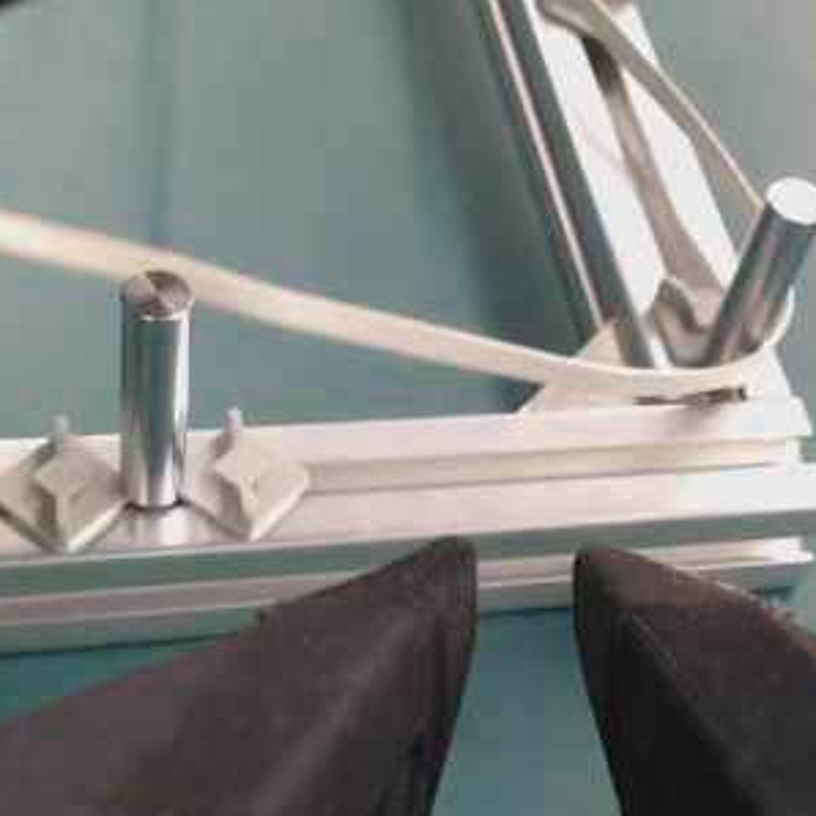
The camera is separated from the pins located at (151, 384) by 30.4 centimeters.
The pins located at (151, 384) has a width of 1.2 centimeters.
